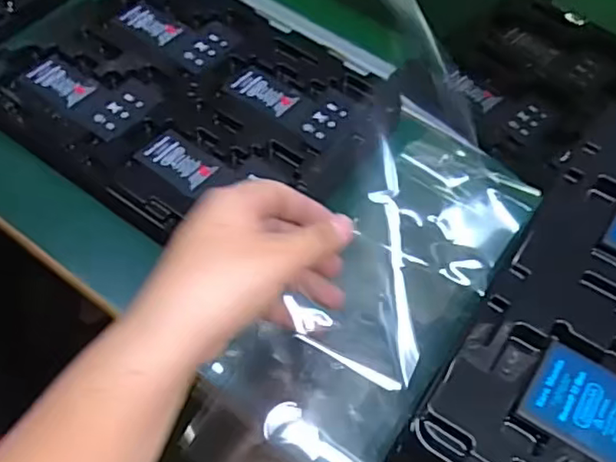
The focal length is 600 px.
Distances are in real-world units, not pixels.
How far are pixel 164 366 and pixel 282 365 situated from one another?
0.147m

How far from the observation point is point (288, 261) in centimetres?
29.7

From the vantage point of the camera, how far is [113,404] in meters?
0.247

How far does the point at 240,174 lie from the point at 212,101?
0.074 metres

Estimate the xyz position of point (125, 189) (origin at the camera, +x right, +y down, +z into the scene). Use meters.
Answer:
(-0.130, -0.027, 0.435)

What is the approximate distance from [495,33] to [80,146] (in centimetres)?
39.7

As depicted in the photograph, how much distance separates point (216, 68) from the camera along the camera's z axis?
20.17 inches

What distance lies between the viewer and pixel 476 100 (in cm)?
54.0

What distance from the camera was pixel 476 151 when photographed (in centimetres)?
50.0

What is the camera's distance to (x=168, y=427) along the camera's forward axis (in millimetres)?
284

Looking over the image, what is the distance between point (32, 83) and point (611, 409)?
1.526 feet

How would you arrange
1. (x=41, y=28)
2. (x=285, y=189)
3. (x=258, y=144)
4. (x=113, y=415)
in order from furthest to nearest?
(x=41, y=28) > (x=258, y=144) > (x=285, y=189) > (x=113, y=415)

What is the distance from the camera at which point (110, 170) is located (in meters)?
0.446

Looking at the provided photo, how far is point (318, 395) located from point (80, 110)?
0.283 m

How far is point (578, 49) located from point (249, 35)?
12.59 inches

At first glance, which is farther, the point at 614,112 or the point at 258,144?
the point at 614,112

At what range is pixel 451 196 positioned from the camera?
46.6 centimetres

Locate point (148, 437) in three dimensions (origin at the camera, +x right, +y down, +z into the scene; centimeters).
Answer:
(-7.3, 9.6, 26.8)

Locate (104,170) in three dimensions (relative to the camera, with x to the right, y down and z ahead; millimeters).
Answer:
(-148, -42, 446)

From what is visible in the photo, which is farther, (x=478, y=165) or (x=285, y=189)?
(x=478, y=165)

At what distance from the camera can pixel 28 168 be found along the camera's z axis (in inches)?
22.86

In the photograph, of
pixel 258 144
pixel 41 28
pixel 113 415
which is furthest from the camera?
pixel 41 28

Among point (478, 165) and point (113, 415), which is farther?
point (478, 165)
